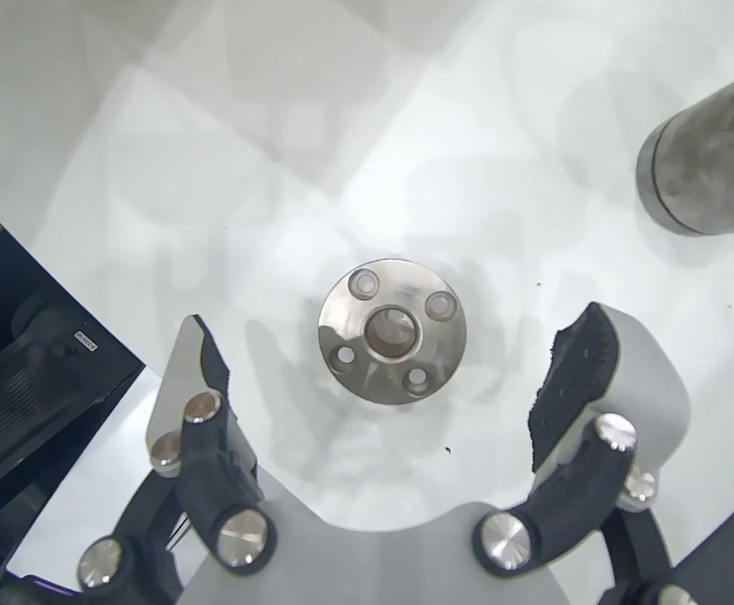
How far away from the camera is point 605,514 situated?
6.1 cm

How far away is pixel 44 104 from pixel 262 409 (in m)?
0.18

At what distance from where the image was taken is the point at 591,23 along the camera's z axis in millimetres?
130

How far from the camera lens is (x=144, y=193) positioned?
0.537 feet

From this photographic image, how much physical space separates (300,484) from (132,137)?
18.0 centimetres

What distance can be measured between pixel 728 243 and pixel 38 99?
0.33 meters

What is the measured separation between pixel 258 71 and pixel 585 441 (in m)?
0.18

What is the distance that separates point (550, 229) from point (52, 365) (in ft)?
2.28

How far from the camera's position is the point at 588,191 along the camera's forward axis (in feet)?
0.45

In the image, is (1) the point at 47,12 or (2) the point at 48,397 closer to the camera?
(1) the point at 47,12

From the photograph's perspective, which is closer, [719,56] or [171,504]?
[171,504]

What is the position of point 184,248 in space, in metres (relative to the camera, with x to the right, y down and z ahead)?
(-0.084, -0.024, 0.164)

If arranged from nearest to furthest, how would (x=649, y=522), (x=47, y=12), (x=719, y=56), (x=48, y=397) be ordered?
(x=649, y=522) → (x=719, y=56) → (x=47, y=12) → (x=48, y=397)

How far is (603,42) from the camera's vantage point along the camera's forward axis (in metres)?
0.13

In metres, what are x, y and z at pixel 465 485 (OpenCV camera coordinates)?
(0.044, 0.084, 0.155)

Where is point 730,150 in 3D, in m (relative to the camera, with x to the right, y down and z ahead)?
(0.106, -0.045, 0.087)

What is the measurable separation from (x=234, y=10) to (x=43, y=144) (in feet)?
0.37

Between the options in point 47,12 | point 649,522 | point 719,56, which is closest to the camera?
point 649,522

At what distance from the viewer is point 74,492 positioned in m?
0.45

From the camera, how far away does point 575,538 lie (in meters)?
0.06

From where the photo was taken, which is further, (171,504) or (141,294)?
(141,294)

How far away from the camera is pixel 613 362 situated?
0.07 meters

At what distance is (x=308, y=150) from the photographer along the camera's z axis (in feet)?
0.50
